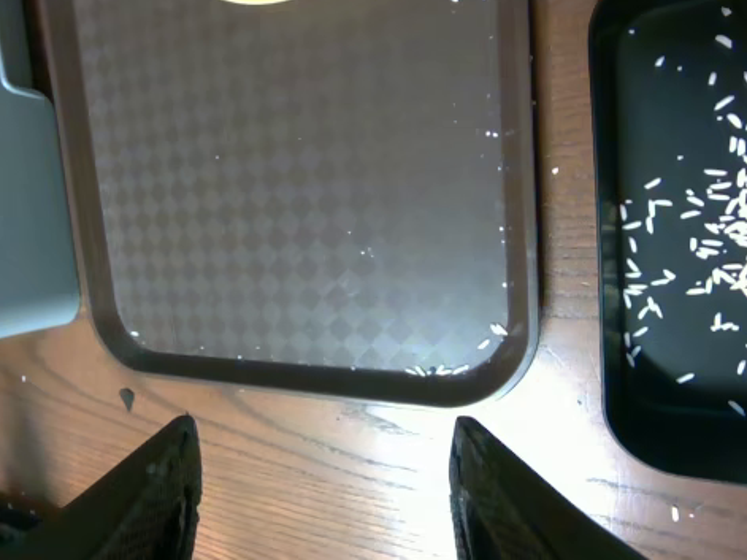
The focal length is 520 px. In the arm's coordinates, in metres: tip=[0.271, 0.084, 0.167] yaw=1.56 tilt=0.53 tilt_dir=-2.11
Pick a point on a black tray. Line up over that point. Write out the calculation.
Black tray: pixel (678, 425)
Spot straight below the gripper: (485, 290)
Error right in the picture ≈ 0.084 m
Error up in the picture ≈ -0.050 m
Picture right, in the arm's axes = (cos(yaw), sin(yaw)) = (cos(1.56), sin(1.56)) = (0.011, 1.000)
Picture up, in the arm's axes = (-sin(yaw), cos(yaw)) = (-1.000, 0.011)
Move = error right × picture right + error up × picture up = 0.084 × (0.011, 1.000) + (-0.050) × (-1.000, 0.011) = (0.051, 0.083) m
Goal = tip + move = (0.271, 0.084) + (0.051, 0.083) = (0.322, 0.167) m
Distance to move = √(0.051² + 0.083²) = 0.097 m
Lined up already (within 0.02 m)? 0.097 ≥ 0.02, so no
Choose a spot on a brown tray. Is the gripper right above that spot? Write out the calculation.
Brown tray: pixel (297, 132)
Spot straight below the gripper: (485, 290)
Error right in the picture ≈ -0.103 m
Error up in the picture ≈ 0.078 m
Picture right, in the arm's axes = (cos(yaw), sin(yaw)) = (cos(1.56), sin(1.56)) = (0.011, 1.000)
Picture up, in the arm's axes = (-sin(yaw), cos(yaw)) = (-1.000, 0.011)
Move = error right × picture right + error up × picture up = -0.103 × (0.011, 1.000) + 0.078 × (-1.000, 0.011) = (-0.079, -0.102) m
Goal = tip + move = (0.271, 0.084) + (-0.079, -0.102) = (0.192, -0.018) m
Distance to move = √((-0.079)² + (-0.102)²) = 0.129 m
Lined up (within 0.02 m)? 0.129 ≥ 0.02, so no
